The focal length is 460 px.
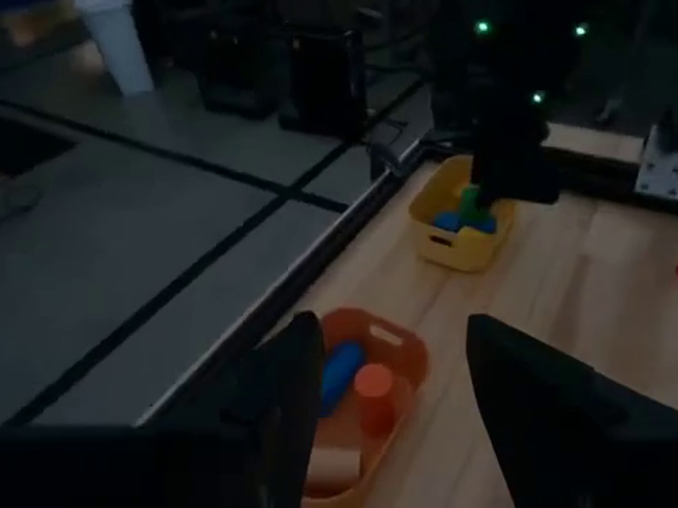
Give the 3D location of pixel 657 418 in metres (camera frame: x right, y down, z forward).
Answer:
(0.042, 0.022, 0.058)

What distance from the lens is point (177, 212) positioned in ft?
7.342

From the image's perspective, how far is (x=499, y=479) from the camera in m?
0.339

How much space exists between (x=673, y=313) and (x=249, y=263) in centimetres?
162.5

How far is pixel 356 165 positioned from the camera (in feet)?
7.857

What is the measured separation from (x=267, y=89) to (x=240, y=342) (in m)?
2.671

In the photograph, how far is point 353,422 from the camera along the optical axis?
384mm

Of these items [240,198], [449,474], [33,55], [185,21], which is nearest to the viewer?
[449,474]

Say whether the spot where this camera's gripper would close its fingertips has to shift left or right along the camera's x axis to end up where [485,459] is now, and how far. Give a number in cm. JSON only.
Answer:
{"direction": "right", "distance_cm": 10.0}

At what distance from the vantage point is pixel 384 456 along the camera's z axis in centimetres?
36.1

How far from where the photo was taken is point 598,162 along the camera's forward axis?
61.1 centimetres

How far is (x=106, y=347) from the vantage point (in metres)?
1.641

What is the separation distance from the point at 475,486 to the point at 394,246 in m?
0.289

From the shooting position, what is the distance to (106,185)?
2499mm

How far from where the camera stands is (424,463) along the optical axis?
35.4 centimetres

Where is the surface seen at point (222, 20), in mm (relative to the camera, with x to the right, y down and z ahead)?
(-681, -1372, 2713)

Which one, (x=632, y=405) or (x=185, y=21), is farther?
(x=185, y=21)

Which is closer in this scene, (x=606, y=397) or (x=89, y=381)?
(x=606, y=397)

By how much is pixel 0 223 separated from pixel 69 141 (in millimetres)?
863

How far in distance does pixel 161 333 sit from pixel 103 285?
0.425 meters

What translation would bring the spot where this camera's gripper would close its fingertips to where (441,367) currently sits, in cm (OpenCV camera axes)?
(8.0, 8.5, 30.9)

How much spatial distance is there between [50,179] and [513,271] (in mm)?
2805

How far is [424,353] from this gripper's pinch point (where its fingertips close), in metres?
0.270

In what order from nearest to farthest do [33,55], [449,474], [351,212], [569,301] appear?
[449,474]
[569,301]
[351,212]
[33,55]

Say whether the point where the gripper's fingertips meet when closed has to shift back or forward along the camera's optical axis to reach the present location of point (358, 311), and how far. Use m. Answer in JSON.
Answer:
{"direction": "forward", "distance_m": 0.294}

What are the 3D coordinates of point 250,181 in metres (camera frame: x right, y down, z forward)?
(-0.452, -0.374, 2.382)

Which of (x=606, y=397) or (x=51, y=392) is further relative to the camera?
(x=51, y=392)
